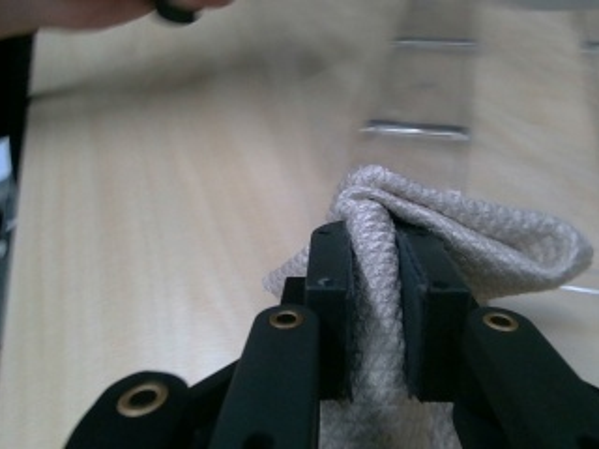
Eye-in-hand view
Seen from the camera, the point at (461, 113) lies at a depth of 0.191 meters.
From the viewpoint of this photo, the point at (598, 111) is 0.176 meters away.
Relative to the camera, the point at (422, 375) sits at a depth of 0.072 meters.
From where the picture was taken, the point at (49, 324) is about 0.154 meters away.
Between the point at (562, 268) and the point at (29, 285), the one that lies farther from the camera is the point at (29, 285).
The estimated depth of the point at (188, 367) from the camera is 0.133 meters.
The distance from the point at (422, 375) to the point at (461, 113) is 0.155 meters.
